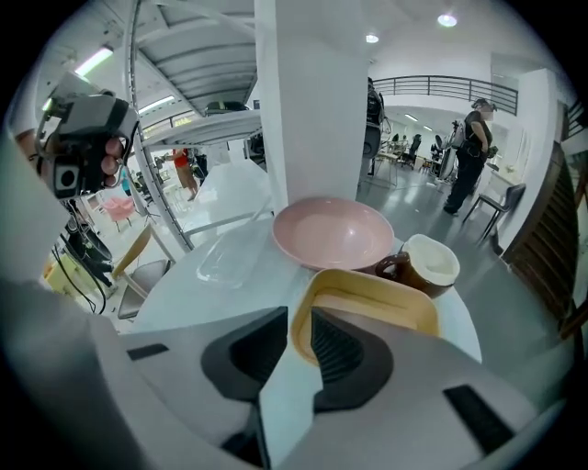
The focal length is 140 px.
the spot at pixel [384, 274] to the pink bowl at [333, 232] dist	15.4 cm.
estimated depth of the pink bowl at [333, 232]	31.7 cm.
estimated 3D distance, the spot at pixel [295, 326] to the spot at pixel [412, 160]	540.9 cm.
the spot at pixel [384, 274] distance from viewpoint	18.6 cm.
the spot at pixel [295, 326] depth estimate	15.0 cm.
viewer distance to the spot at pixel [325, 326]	8.0 cm.
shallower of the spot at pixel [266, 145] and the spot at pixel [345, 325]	The spot at pixel [345, 325].
